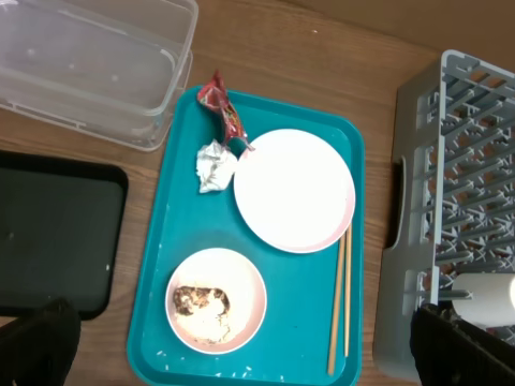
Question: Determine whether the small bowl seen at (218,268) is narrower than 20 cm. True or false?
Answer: True.

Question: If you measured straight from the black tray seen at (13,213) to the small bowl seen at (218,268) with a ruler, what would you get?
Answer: It comes to 263 mm.

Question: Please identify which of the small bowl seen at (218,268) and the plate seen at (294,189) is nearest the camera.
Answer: the small bowl

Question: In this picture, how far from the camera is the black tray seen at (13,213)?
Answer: Somewhere near 428 mm.

